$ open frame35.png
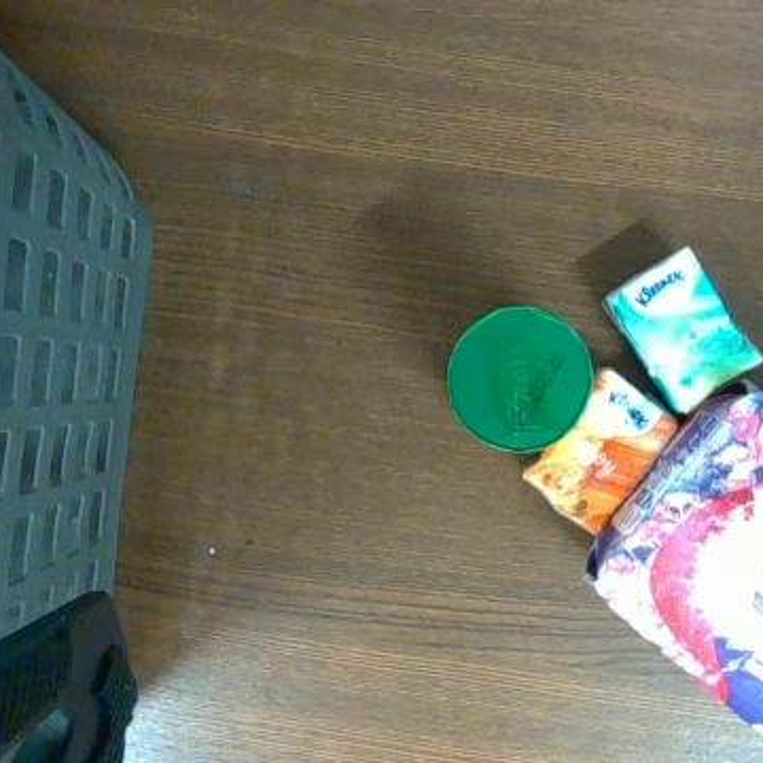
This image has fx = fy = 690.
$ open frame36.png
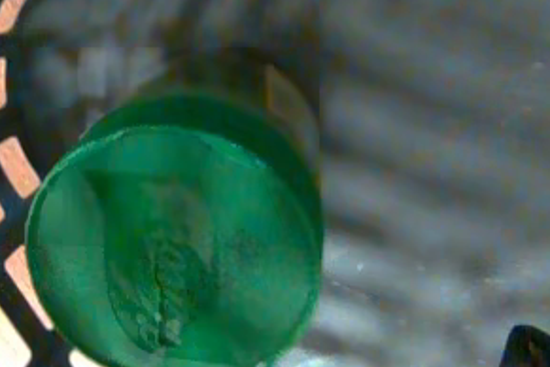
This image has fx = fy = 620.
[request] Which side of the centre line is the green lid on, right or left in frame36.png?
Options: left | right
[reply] left
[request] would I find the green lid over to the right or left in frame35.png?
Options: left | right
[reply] right
